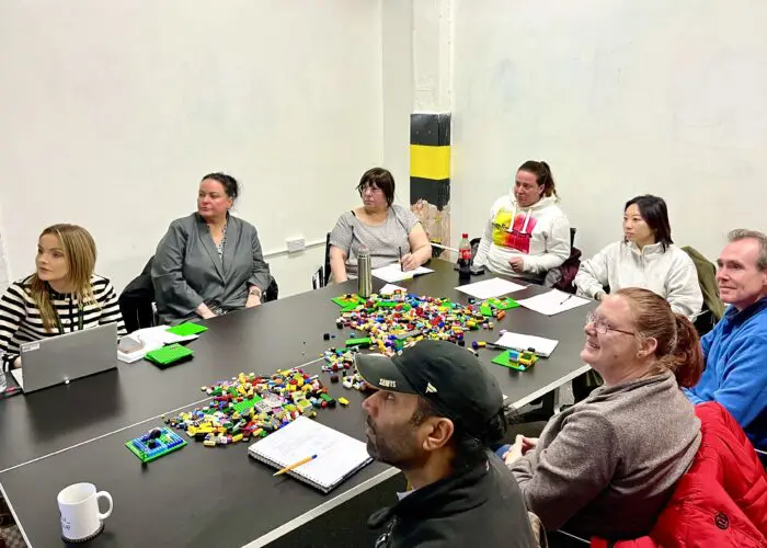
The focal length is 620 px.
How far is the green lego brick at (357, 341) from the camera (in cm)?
246.5
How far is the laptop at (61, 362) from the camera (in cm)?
212.3
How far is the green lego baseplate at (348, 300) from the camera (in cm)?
301.4
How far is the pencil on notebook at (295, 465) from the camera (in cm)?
165.9
